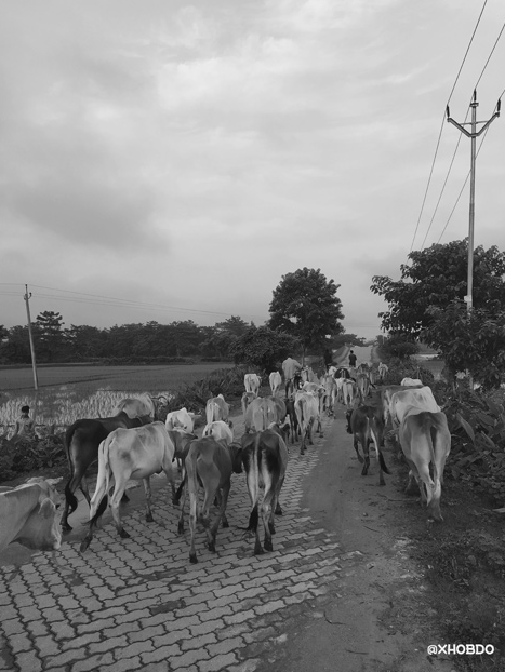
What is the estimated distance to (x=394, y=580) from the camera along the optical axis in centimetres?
435

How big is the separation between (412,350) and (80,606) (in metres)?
33.9

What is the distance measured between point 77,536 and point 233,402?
12.4 meters

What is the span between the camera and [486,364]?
402 inches

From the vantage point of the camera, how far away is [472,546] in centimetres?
469

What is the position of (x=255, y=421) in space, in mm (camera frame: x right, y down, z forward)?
(69, 1791, 9005)

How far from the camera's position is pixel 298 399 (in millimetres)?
10246

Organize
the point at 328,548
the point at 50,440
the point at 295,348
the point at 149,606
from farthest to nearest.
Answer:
the point at 295,348, the point at 50,440, the point at 328,548, the point at 149,606

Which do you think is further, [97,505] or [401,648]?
[97,505]

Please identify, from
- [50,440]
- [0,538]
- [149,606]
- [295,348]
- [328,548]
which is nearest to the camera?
[0,538]

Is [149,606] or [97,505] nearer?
[149,606]

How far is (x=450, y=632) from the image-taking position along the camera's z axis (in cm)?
346

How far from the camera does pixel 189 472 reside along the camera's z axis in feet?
17.0

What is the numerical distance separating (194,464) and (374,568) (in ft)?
7.49

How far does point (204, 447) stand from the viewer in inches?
209

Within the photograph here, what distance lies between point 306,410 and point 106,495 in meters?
5.53

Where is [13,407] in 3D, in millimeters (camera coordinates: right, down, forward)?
(-10156, 3065, 18478)

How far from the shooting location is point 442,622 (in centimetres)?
358

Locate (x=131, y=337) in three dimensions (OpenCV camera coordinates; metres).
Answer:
(-17.06, 0.26, 61.08)

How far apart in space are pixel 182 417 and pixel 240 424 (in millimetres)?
4785

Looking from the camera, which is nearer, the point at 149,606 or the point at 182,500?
the point at 149,606

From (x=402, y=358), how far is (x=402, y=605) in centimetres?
3168

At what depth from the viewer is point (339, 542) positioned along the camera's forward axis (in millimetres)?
5249
